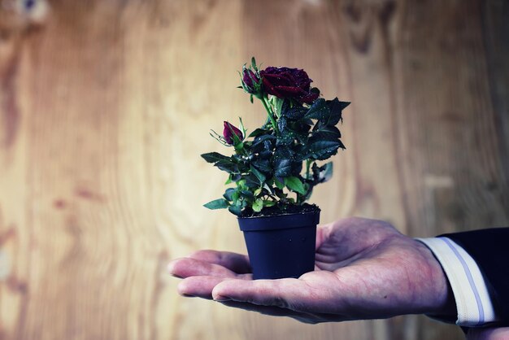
Tell me the distance between the camera and the pot rim. Use centimeters. Reply in plain English.
Looking through the camera, the pot rim is about 53 cm away.
Quick one: depth of the potted rose plant, in centimeters? Reply in plain English.
Measured from the camera, the potted rose plant is 54 cm away.
what depth is the white shirt cuff at
Use centimeters. Reply in plain English.
From the lens, the white shirt cuff is about 55 cm away.
How far does the white shirt cuff seen at (463, 282) sit from the black plastic flower pot seen at (280, 244), in centimeters? Reply in plain English.
The estimated distance from the white shirt cuff seen at (463, 282) to the black plastic flower pot seen at (280, 244) is 13 cm.
How far away from the viewer does the black plastic flower pot sit, in centimeters? Reply in plain English.
The black plastic flower pot lies at roughly 53 cm from the camera.
The surface at (378, 281) — depth, in centimeters? Reply in plain English.
The surface at (378, 281) sits 52 cm from the camera.
What's the distance from my viewpoint to the surface at (447, 275), in centimeters? Reply in plain English.
The distance from the camera to the surface at (447, 275) is 55 cm.
Range to the surface at (298, 220), in centimeters? Reply in plain English.
From where the picture was taken, the surface at (298, 220) is about 54 cm away.
